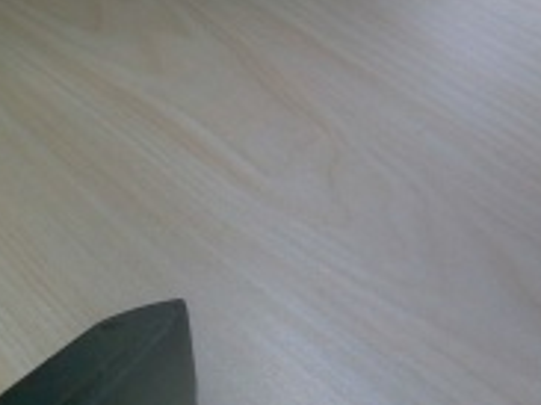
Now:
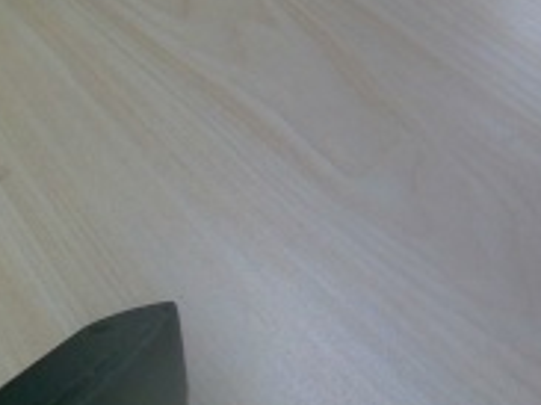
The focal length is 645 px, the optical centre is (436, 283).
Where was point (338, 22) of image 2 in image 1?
[250, 30]
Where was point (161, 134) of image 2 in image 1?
[79, 145]
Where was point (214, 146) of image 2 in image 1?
[134, 154]
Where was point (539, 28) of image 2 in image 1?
[443, 27]
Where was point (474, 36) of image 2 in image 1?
[382, 38]
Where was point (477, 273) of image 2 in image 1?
[394, 257]
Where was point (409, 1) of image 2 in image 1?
[319, 7]
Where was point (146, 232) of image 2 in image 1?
[70, 240]
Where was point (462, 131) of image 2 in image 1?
[375, 127]
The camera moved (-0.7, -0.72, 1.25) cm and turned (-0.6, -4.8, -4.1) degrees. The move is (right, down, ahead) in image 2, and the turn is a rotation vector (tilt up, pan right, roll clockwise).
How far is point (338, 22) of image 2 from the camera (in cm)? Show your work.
In image 1: (250, 30)
Lens distortion: small
Without the rotation = (250, 30) rotated by (0.6, 4.8, 4.1) degrees = (325, 17)
Shift in x = 325 − 338 = -13 px
Pixels from centre = 325 − 436 = -111 px
Depth = (focal length × move right − pixels from centre × move ahead) / shift = (645 × (-0.7) − (-111) × 1.25) / (-13) = (-451.5 − (-138.75)) / (-13) = -312.75 / (-13) = 24.1 cm
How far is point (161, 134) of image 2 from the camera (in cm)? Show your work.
In image 1: (79, 145)
Lens distortion: small
Without the rotation = (79, 145) rotated by (0.6, 4.8, 4.1) degrees = (156, 121)
Shift in y = 121 − 134 = -13 px
Pixels from centre = 121 − 283 = -162 px
Depth = (focal length × move down − pixels from centre × move ahead) / shift = (645 × (-0.72) − (-162) × 1.25) / (-13) = (-464.4 − (-202.5)) / (-13) = -261.9 / (-13) = 20.1 cm
